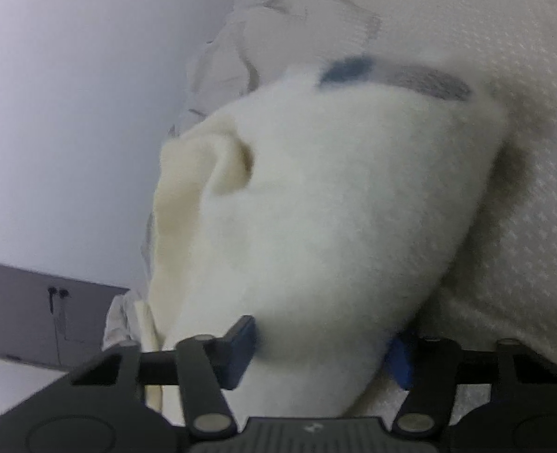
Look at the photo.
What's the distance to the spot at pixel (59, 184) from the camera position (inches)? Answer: 45.4 in
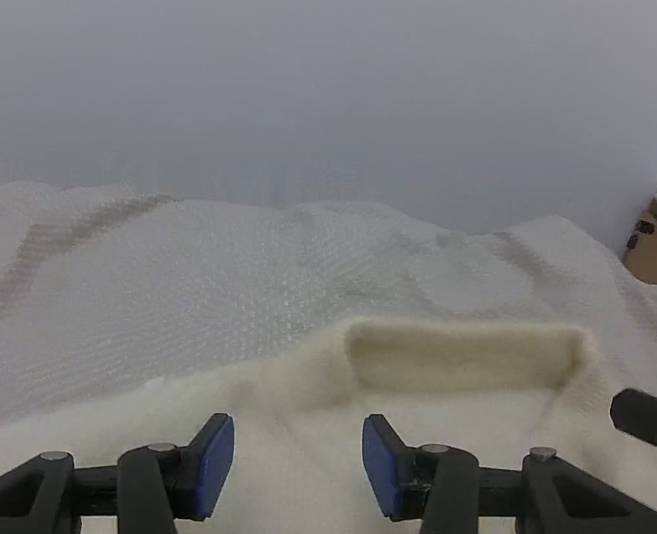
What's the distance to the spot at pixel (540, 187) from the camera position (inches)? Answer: 32.9 in
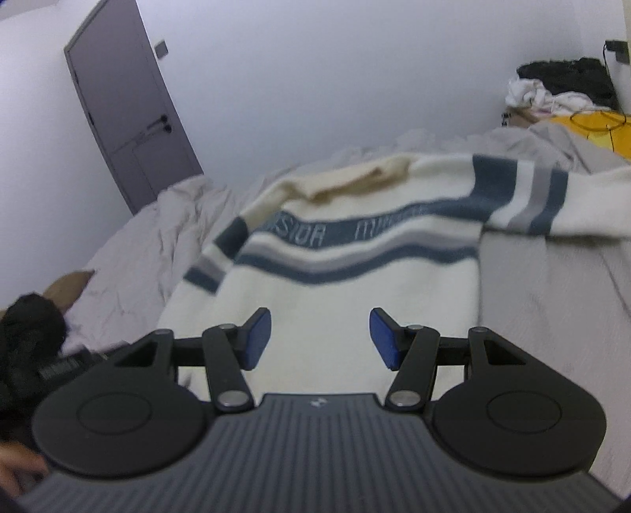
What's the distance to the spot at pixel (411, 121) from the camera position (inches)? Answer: 42.9 in
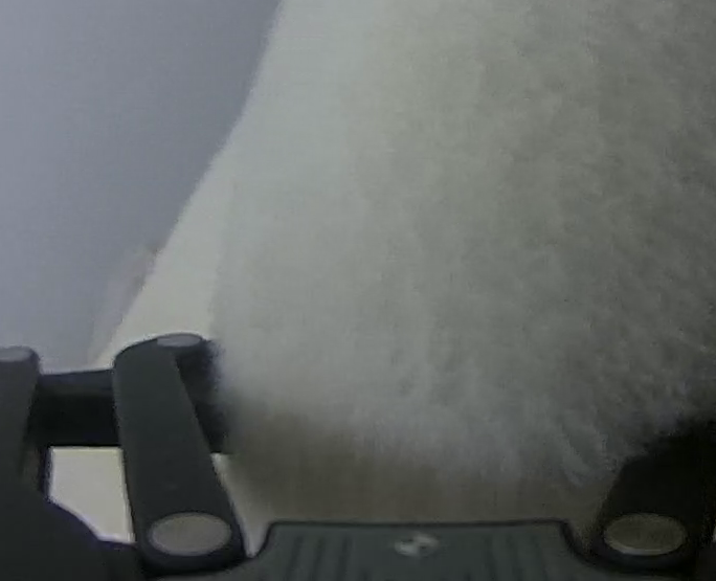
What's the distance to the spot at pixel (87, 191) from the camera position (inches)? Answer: 40.9 in
